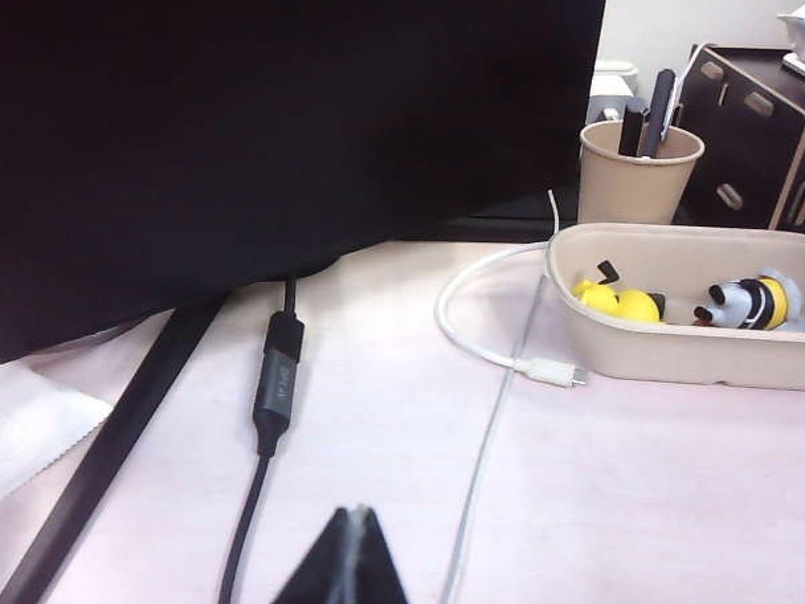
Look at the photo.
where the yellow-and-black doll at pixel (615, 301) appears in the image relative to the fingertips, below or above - above
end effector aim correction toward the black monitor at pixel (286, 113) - left: 6 centimetres, then up: 1 centimetre
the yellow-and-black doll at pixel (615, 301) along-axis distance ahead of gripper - 23 centimetres
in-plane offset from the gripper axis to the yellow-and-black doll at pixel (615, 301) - right: 12 centimetres, then down: 9 centimetres
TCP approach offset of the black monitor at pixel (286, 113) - 23 centimetres
